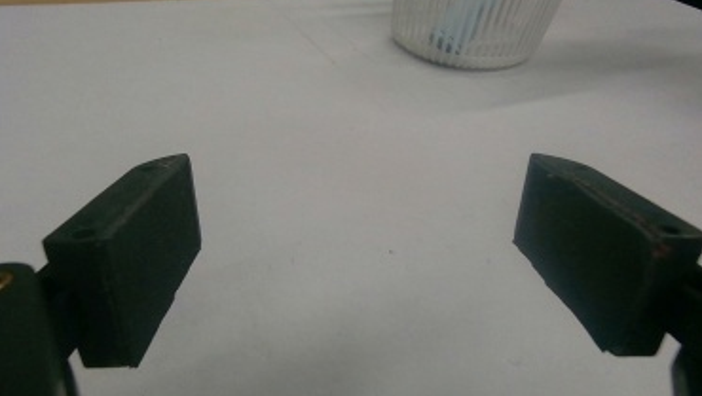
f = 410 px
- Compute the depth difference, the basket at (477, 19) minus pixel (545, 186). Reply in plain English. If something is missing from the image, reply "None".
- 20 centimetres, approximately.
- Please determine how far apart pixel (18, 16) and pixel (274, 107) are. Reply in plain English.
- 22 centimetres
